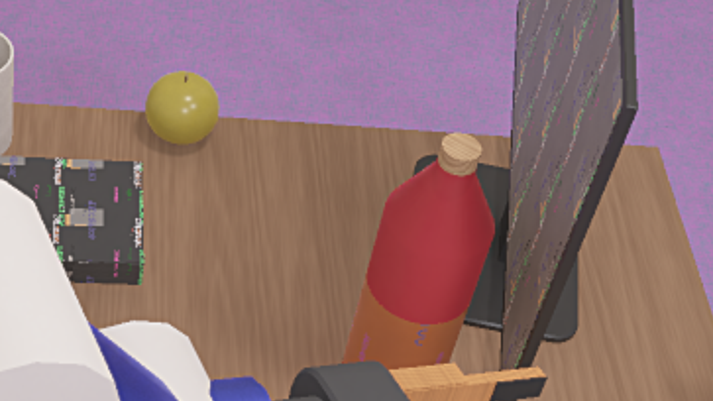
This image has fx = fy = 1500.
(1) What distance is the surface at (x=582, y=175) from the camera at?
Solution: Approximately 3.6 ft
(2) How far is the surface at (x=662, y=262) from where the picture was taken?
Solution: Approximately 5.1 ft
(3) Guess how far the surface at (x=61, y=40) is from the lens.
Solution: Approximately 8.8 ft
(4) How much distance separates the camera from the monitor at pixel (x=564, y=85)?
Solution: Approximately 4.1 ft
(5) I want the one farther from the camera, the surface at (x=490, y=289) or the bottle at pixel (x=425, y=264).
Solution: The surface at (x=490, y=289)
